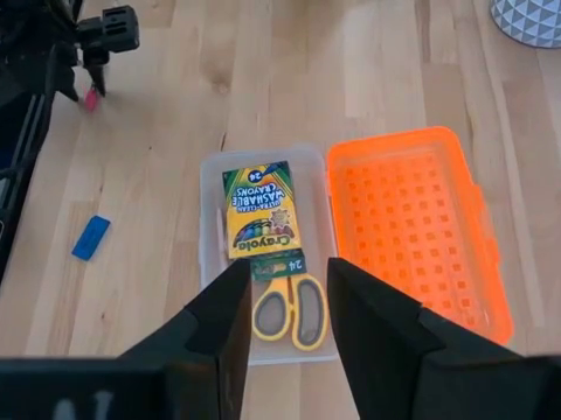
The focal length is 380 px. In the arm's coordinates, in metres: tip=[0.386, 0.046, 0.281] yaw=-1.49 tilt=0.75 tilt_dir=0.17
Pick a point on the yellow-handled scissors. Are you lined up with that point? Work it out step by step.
Yellow-handled scissors: pixel (290, 306)
Going straight down, the gripper lands at: (288, 337)
Offset right in the image ≈ 0.002 m
Offset up in the image ≈ 0.029 m
Image right, in the arm's axes = (cos(yaw), sin(yaw)) = (cos(-1.49), sin(-1.49)) = (0.081, -0.997)
Image up, in the arm's axes = (-sin(yaw), cos(yaw)) = (0.997, 0.081)
Move = offset right × image right + offset up × image up = 0.002 × (0.081, -0.997) + 0.029 × (0.997, 0.081) = (0.029, 0.000) m
Goal = tip + move = (0.386, 0.046) + (0.029, 0.000) = (0.415, 0.046) m
Distance to move = √(0.029² + 0.000²) = 0.029 m
Lined up (within 0.02 m)? 0.029 ≥ 0.02, so no
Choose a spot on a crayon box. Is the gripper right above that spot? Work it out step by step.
Crayon box: pixel (261, 210)
Going straight down, the gripper lands at: (288, 337)
Offset right in the image ≈ -0.024 m
Offset up in the image ≈ 0.118 m
Image right, in the arm's axes = (cos(yaw), sin(yaw)) = (cos(-1.49), sin(-1.49)) = (0.081, -0.997)
Image up, in the arm's axes = (-sin(yaw), cos(yaw)) = (0.997, 0.081)
Move = offset right × image right + offset up × image up = -0.024 × (0.081, -0.997) + 0.118 × (0.997, 0.081) = (0.116, 0.033) m
Goal = tip + move = (0.386, 0.046) + (0.116, 0.033) = (0.502, 0.079) m
Distance to move = √(0.116² + 0.033²) = 0.121 m
Lined up (within 0.02 m)? 0.121 ≥ 0.02, so no
